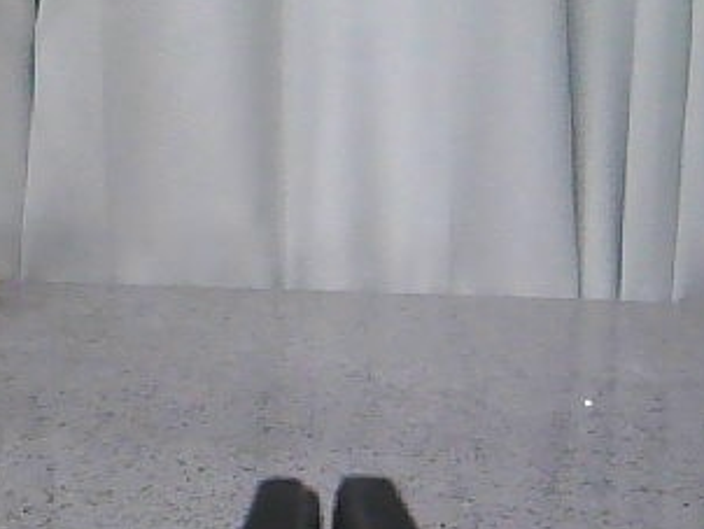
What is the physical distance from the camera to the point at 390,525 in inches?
4.03

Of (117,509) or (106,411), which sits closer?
(117,509)

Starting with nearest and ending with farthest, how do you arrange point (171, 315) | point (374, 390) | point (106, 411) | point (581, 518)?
point (581, 518)
point (106, 411)
point (374, 390)
point (171, 315)

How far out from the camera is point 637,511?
44.6 cm

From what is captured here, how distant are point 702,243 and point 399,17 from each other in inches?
9.54

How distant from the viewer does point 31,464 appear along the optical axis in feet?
1.579

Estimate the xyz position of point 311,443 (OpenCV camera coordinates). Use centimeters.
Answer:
(-1.8, 7.9, 50.6)

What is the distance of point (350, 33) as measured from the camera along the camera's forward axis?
739 mm

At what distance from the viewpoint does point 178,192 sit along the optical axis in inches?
30.04

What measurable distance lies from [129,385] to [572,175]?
0.333 meters

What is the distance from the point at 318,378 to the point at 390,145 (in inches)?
8.46

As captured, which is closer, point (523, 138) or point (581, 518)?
point (581, 518)

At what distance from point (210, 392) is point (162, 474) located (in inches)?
3.99

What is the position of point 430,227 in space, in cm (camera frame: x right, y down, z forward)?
(5.2, -2.5, 76.3)

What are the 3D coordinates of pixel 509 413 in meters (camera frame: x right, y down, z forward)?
(0.075, 0.071, 0.549)

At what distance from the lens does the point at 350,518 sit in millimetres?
103

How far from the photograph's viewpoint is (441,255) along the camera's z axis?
767 millimetres

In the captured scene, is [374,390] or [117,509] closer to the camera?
[117,509]

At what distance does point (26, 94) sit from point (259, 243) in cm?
18.3

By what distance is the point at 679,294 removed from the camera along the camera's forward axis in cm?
75.5

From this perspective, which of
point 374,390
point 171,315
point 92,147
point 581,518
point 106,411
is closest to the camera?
point 581,518

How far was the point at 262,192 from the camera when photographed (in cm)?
76.6

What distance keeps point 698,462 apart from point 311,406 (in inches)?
6.99
